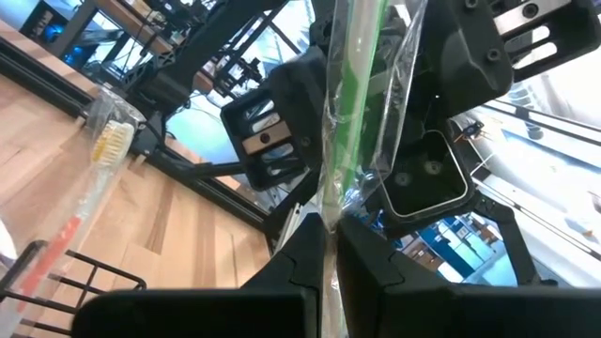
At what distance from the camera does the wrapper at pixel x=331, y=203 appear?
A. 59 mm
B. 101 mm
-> B
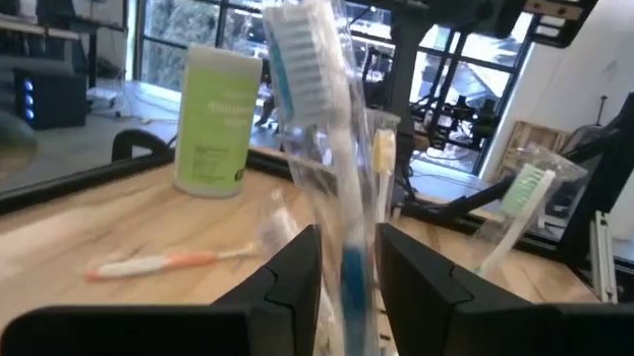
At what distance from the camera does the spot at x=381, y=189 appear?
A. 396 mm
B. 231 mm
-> B
